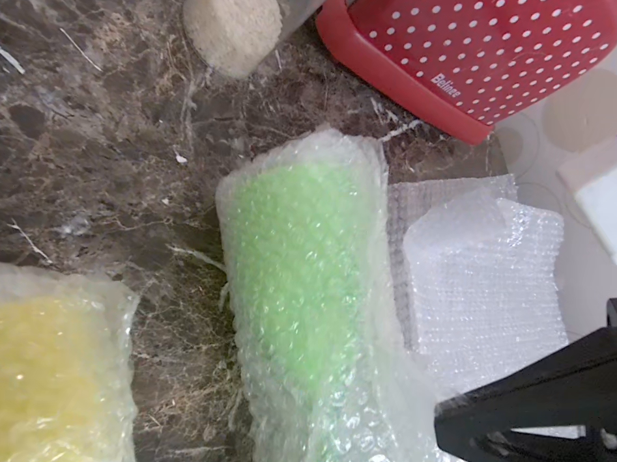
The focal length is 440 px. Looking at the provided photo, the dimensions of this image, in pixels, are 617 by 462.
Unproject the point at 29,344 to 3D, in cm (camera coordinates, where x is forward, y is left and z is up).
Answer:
(12.0, 8.1, -3.1)

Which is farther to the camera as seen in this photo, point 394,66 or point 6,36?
point 394,66

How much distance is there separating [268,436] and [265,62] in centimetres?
27.2

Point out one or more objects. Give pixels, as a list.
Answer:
- clear jar (236, 18)

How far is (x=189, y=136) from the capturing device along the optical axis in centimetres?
29.1

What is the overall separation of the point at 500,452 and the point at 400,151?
334 millimetres

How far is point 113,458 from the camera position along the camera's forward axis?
133mm

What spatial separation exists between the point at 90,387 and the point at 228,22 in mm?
240

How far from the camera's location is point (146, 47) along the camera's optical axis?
0.287 metres

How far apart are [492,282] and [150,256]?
1.383 ft

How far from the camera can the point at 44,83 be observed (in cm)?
23.4

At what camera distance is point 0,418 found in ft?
0.352

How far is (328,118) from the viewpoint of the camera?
0.401 metres

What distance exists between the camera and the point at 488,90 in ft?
1.554

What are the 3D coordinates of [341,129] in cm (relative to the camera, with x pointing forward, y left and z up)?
(41.0, -2.8, 8.3)

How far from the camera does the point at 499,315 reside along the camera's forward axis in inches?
20.66

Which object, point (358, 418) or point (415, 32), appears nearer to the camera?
point (358, 418)

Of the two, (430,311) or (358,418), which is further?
(430,311)
